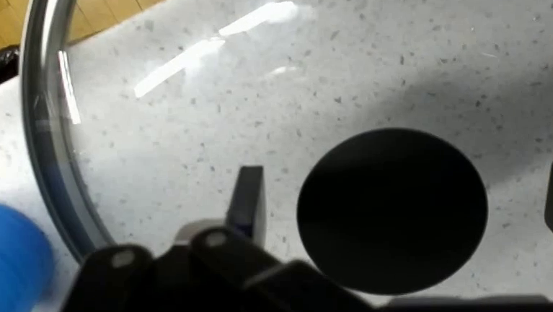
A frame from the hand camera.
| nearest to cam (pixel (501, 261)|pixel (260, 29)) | Pixel (260, 29) |
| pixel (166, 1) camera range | 203 mm |
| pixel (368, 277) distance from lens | 168 mm |
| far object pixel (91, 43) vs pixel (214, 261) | Pixel (91, 43) |
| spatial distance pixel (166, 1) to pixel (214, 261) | 130 mm |
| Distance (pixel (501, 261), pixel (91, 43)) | 204 mm |
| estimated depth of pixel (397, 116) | 216 mm |
